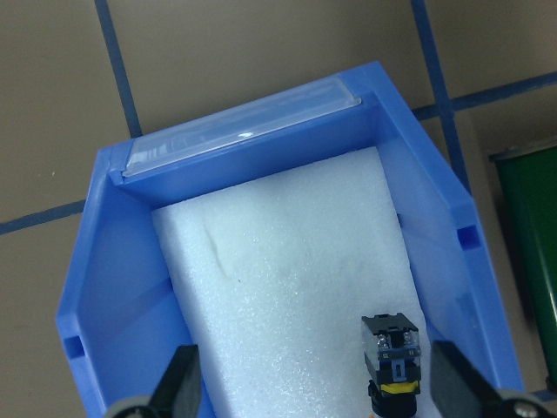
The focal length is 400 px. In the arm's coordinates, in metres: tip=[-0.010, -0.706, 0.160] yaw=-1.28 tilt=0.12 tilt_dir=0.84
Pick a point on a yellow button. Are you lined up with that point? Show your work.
Yellow button: pixel (392, 364)
Going straight down, the gripper lands at: (311, 286)
Gap right in the image: about 0.050 m
Gap up in the image: about -0.042 m
Image right, in the arm's axes = (cos(yaw), sin(yaw)) = (cos(-1.28), sin(-1.28)) = (0.287, -0.958)
Image up, in the arm's axes = (-sin(yaw), cos(yaw)) = (0.958, 0.287)
Move = gap right * image right + gap up * image up = 0.050 * (0.287, -0.958) + (-0.042) * (0.958, 0.287) = (-0.026, -0.060) m
New position = tip + move = (-0.010, -0.706) + (-0.026, -0.060) = (-0.036, -0.766) m
Distance to move = sqrt((-0.026)^2 + (-0.060)^2) = 0.065 m
Lined up (within 0.02 m)? 0.065 >= 0.02, so no
